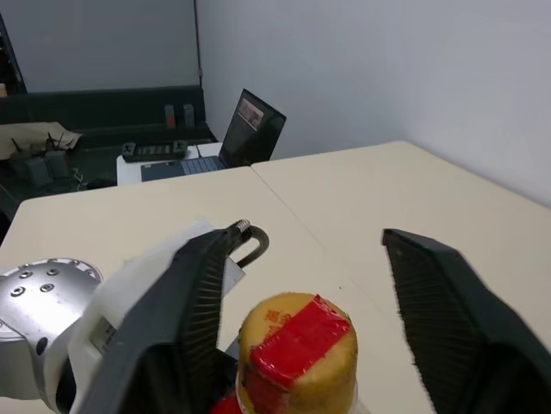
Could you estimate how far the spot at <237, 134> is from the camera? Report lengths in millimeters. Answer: 975 millimeters
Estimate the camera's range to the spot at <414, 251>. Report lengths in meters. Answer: 0.083 meters
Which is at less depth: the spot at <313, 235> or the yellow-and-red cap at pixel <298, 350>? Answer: the yellow-and-red cap at pixel <298, 350>
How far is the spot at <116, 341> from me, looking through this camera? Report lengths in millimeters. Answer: 62 millimeters
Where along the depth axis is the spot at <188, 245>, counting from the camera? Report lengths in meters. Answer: 0.086 meters
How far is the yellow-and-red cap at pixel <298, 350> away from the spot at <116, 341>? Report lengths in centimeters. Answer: 4.0 centimeters
